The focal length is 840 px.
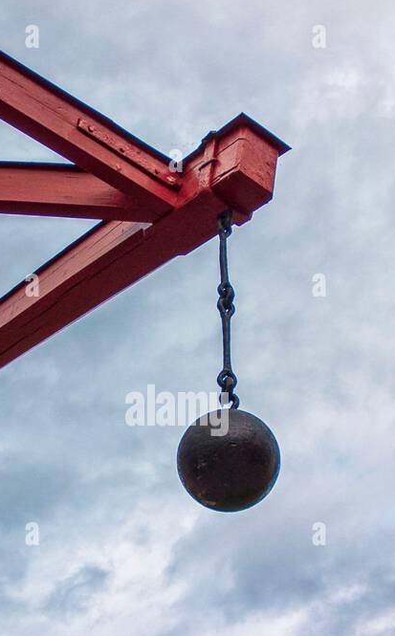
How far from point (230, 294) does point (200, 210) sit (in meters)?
0.48

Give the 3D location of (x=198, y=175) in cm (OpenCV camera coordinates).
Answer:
(0, -63, 399)

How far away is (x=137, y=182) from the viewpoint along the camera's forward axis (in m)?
3.97

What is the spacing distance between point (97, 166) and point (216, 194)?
0.55 m

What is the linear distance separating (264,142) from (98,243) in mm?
1032

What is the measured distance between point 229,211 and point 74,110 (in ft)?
2.80

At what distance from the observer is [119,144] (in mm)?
4023

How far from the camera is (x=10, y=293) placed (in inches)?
204

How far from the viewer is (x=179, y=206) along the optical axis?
13.2 feet

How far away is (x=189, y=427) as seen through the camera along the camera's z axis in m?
3.49

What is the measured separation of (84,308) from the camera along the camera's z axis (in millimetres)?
4819

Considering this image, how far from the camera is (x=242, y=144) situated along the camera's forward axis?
153 inches

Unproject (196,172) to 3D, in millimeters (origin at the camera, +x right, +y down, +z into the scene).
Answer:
(-6, -651, 4017)

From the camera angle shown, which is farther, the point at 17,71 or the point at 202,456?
the point at 17,71

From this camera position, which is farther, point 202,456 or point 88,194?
point 88,194

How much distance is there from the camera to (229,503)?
3395 millimetres

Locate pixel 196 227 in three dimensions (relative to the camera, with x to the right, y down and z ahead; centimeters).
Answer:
(-1, -42, 410)

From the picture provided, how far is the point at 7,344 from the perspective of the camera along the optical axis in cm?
521

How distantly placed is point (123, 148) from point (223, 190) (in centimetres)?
51

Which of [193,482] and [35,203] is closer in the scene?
[193,482]

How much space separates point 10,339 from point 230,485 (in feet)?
7.46
